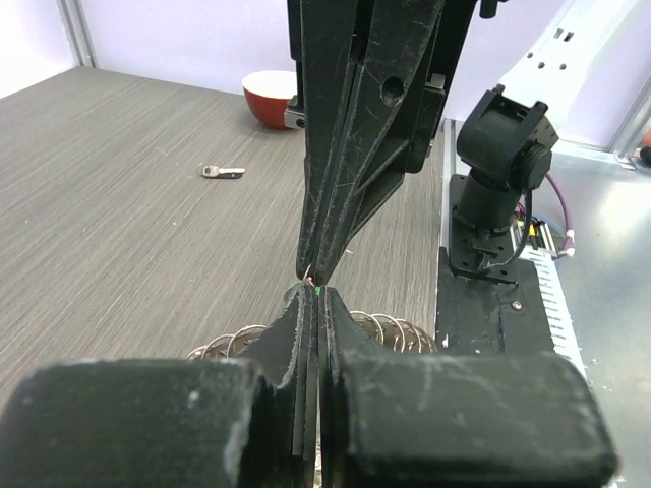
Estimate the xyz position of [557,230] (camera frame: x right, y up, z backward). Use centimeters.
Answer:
(28.6, 2.0, -48.9)

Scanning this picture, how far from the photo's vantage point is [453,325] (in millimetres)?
364

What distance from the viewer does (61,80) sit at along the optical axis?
697 mm

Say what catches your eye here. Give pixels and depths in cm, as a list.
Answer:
- loose small key (222, 171): 51.5 cm
- red bowl (270, 97): 56.5 cm

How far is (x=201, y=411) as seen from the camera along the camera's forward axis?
0.031 meters

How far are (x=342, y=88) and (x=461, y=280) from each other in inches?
12.21

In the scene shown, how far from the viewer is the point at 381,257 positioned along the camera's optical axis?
0.425 metres

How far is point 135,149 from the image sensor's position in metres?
0.547

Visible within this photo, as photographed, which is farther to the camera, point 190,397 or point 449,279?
point 449,279

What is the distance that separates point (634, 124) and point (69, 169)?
32.65 inches

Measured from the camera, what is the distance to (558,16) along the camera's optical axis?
35.9 cm

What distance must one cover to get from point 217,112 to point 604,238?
58.6 centimetres

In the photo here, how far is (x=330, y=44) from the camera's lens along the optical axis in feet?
0.454

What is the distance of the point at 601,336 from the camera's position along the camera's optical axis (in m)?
0.368

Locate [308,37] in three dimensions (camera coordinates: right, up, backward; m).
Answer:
(-0.006, 0.073, -0.138)

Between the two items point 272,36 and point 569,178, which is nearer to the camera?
point 569,178

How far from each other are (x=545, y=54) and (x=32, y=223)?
535 mm
